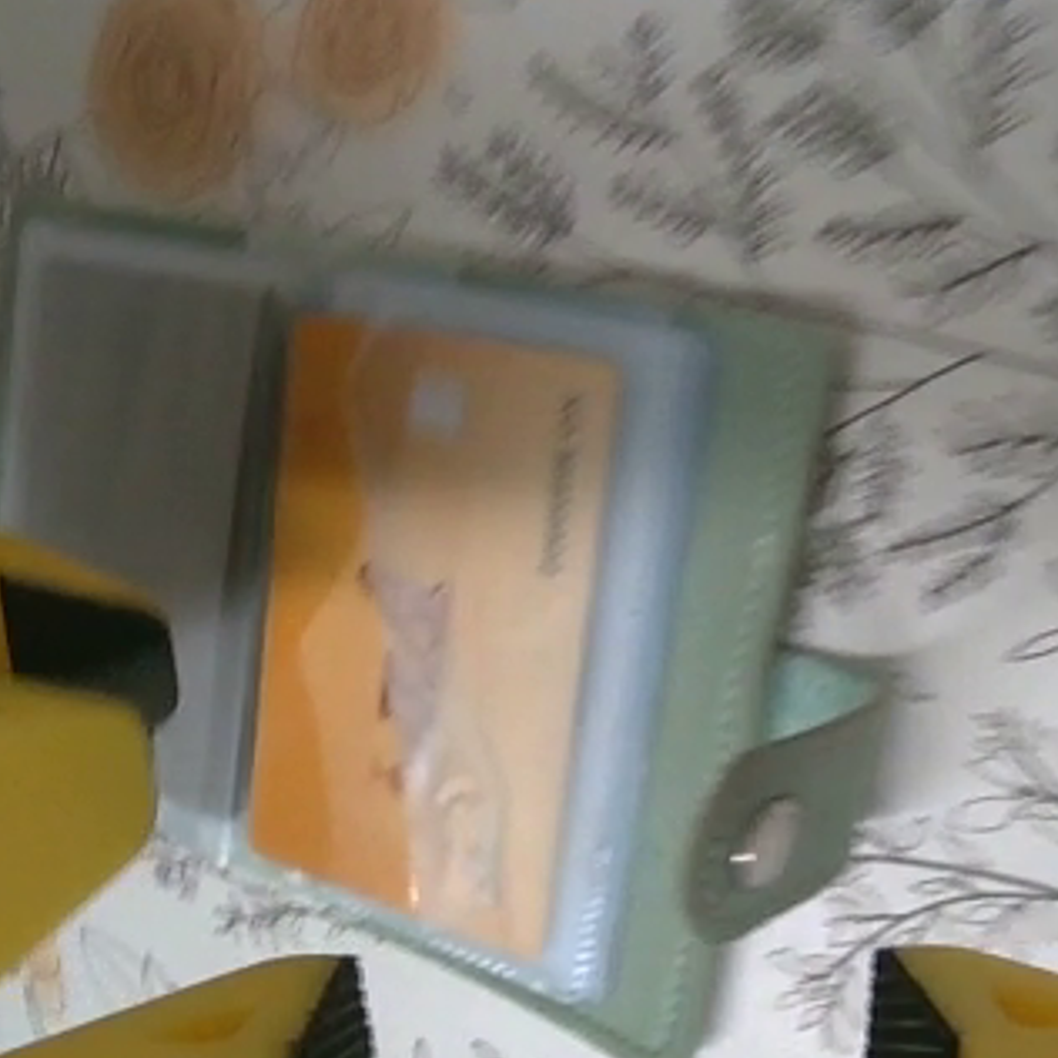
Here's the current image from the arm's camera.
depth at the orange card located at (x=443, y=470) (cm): 18.9
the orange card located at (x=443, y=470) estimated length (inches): 3.4
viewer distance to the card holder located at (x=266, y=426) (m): 0.204
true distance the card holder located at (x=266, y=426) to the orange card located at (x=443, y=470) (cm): 3.4
